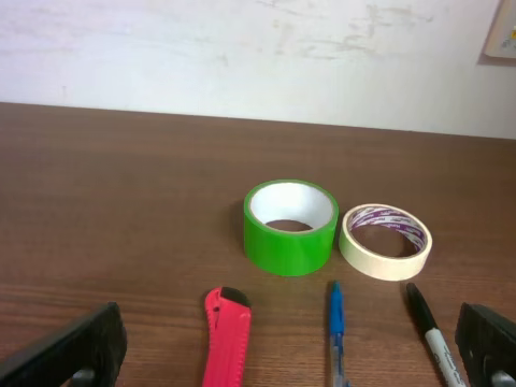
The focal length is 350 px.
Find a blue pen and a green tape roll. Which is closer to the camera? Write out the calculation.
Blue pen: at (338, 348), depth ≈ 26.2 cm
Green tape roll: at (290, 253), depth ≈ 30.6 cm
Compare the depths: 26.2 < 30.6
Closer: blue pen
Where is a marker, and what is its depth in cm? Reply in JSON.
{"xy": [421, 316], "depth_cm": 29.1}
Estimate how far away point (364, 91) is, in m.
0.589
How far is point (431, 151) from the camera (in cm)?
57.2
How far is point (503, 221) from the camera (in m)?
0.425
